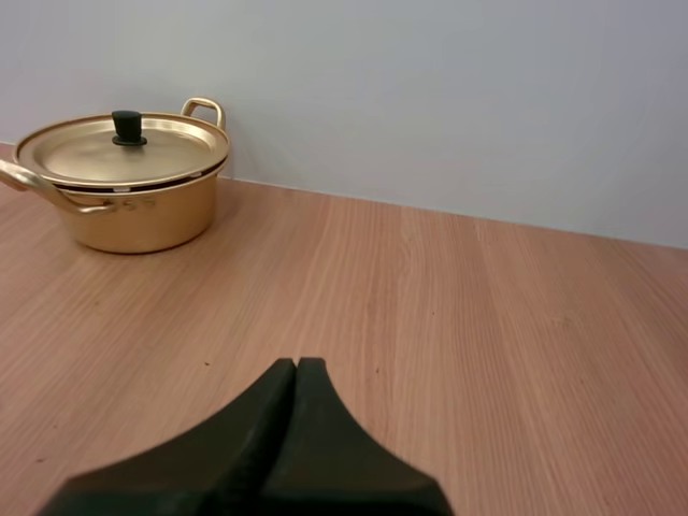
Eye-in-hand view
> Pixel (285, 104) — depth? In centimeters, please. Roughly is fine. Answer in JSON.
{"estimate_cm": 44}
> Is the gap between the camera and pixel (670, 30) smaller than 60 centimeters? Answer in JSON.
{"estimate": true}
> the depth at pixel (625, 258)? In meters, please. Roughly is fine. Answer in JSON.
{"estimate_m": 0.44}
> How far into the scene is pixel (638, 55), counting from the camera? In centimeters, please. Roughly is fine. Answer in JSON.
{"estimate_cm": 37}
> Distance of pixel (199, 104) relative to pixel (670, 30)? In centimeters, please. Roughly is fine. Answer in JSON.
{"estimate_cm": 44}
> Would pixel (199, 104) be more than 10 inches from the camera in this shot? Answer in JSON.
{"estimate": true}
